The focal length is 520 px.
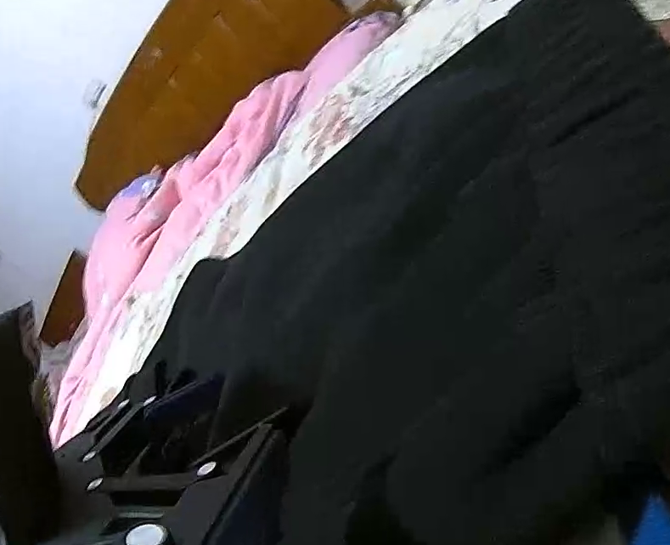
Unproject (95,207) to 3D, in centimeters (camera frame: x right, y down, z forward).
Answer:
(-128.8, -34.7, 256.8)

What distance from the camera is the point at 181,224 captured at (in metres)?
1.382

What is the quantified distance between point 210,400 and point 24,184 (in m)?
3.045

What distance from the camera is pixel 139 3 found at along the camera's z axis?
1.846 meters

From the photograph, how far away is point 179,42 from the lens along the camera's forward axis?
6.077 ft

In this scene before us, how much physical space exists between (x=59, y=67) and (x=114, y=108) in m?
0.395

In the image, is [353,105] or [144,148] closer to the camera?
[353,105]

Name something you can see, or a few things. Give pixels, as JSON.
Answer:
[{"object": "pants", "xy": [527, 249]}]

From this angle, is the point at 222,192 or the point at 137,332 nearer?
the point at 137,332

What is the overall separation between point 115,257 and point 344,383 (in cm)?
187.5

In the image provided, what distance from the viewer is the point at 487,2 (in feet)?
1.281

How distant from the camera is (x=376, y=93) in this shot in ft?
1.537

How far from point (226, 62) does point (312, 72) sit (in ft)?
1.623

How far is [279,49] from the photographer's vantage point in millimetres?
1737

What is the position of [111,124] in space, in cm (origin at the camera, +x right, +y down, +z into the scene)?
(-106.3, -67.9, 221.6)

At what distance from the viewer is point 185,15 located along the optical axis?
1787mm

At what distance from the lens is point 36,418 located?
176mm

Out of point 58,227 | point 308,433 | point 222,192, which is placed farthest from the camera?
point 58,227
